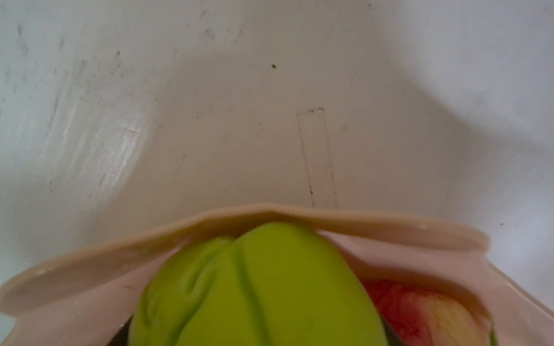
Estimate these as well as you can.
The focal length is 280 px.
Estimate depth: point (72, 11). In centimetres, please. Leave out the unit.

9.1

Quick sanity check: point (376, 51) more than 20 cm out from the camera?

no

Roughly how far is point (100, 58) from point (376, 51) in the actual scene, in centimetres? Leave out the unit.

10.7

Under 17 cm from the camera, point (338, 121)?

yes

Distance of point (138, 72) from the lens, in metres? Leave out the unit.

0.103

